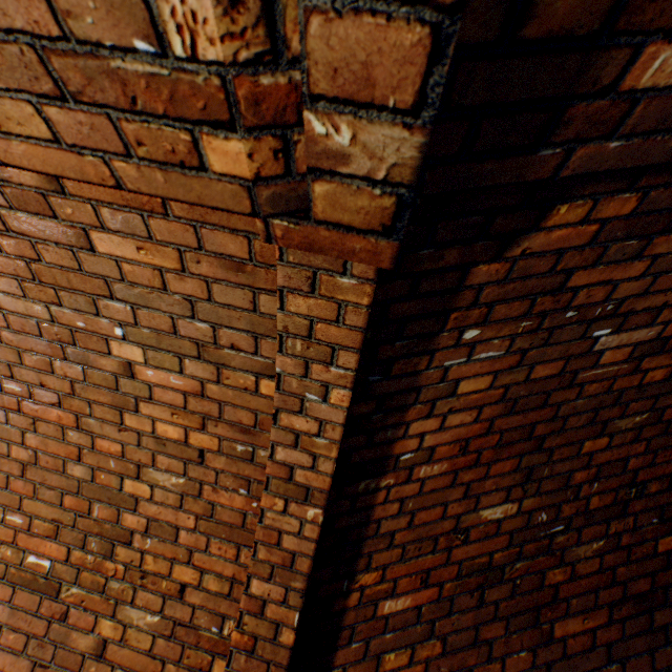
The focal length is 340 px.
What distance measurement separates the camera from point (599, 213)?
41.4 inches

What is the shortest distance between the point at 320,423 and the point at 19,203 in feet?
3.84

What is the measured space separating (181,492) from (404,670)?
1.42 metres

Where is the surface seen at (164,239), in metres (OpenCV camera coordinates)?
(-0.50, -0.28, 0.98)

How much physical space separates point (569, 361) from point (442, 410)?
616 millimetres

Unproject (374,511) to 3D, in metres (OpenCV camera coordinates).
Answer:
(0.19, 0.86, 1.64)

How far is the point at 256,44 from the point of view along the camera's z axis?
1.51 feet

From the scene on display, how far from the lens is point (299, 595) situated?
4.77 feet

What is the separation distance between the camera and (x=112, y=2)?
0.44m

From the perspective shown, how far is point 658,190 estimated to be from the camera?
1033mm

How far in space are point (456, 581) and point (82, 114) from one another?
230cm

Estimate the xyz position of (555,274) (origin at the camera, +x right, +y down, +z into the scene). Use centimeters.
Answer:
(79, -22, 120)

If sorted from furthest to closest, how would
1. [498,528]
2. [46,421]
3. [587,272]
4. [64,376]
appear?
[498,528], [46,421], [64,376], [587,272]

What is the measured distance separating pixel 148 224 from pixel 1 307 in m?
0.93

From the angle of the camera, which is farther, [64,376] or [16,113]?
[64,376]

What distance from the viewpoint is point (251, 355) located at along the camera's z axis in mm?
1206

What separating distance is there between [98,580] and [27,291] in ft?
4.78

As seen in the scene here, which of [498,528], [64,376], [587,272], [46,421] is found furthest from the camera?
[498,528]

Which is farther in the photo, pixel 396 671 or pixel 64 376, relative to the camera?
pixel 396 671

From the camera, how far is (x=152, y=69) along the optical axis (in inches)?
19.8

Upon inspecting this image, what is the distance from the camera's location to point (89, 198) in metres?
0.93

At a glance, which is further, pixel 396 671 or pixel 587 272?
pixel 396 671

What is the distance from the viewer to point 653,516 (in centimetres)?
189
